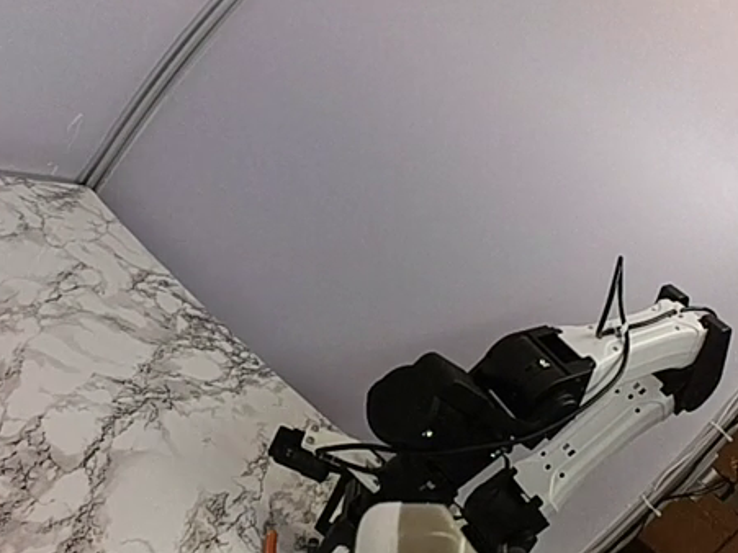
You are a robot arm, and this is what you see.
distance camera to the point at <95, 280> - 61 cm.
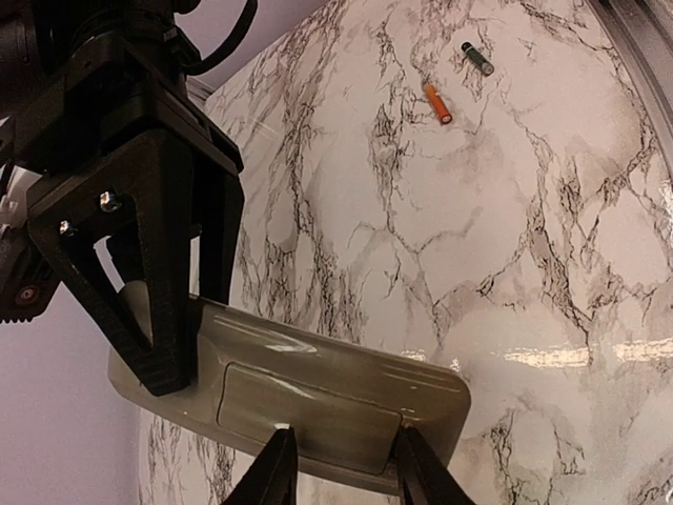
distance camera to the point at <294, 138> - 40 cm.
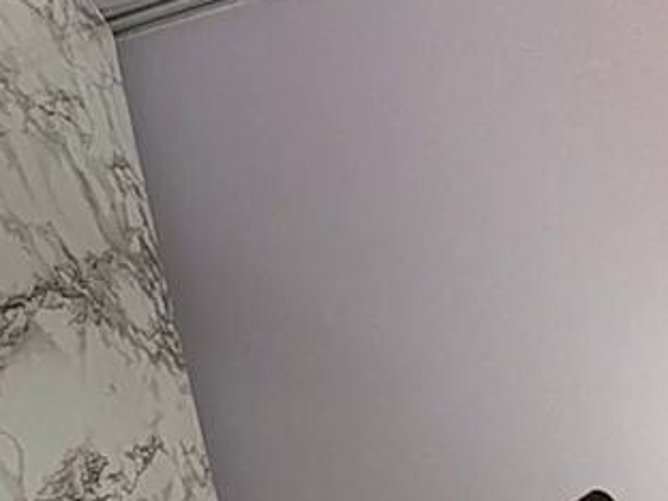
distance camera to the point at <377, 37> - 87 cm.
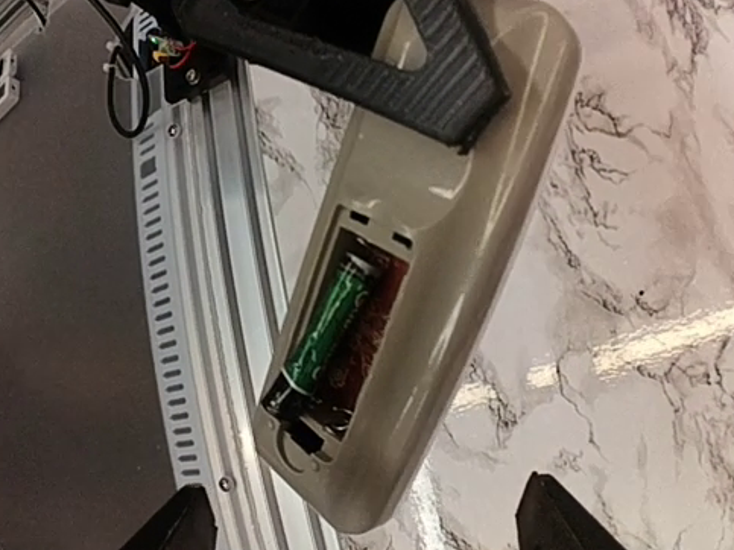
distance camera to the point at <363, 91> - 10 cm.
